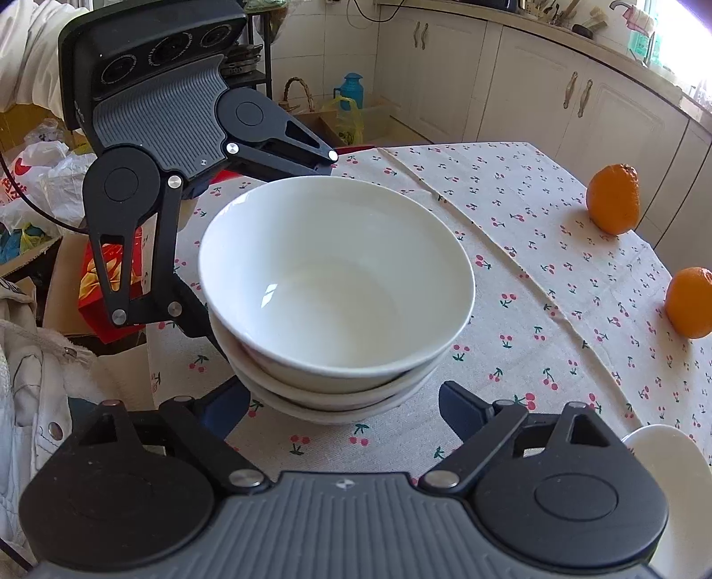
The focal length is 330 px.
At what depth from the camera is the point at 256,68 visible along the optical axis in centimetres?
123.0

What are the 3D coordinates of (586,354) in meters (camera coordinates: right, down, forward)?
(0.192, 0.038, 0.210)

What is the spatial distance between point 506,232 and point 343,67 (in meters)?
1.725

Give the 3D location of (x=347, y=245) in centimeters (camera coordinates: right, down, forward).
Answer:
(0.1, -2.9, 15.5)

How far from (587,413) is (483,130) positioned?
138.0 centimetres

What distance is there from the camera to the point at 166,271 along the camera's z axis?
0.137 m

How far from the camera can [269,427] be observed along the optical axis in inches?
6.72

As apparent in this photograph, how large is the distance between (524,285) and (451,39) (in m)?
1.374

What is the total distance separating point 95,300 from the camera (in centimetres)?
37.7

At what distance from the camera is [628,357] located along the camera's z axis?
0.210 m

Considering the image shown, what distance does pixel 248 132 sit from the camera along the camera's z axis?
16.5cm

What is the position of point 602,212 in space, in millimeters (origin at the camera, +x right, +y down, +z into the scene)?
(317, -115, 305)

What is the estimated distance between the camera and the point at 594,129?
0.697 m

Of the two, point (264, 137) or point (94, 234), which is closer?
point (94, 234)

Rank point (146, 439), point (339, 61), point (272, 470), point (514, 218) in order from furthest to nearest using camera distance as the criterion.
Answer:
point (339, 61)
point (514, 218)
point (272, 470)
point (146, 439)

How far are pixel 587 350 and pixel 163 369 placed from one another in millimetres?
310

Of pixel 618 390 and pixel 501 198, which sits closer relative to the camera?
pixel 618 390

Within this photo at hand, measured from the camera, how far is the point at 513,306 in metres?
0.236

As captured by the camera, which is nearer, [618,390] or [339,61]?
[618,390]

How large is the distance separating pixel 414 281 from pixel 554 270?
0.682 feet

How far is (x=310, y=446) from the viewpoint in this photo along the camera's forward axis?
16.6cm

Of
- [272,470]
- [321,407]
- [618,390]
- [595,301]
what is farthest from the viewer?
[595,301]

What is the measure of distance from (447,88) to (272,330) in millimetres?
1504
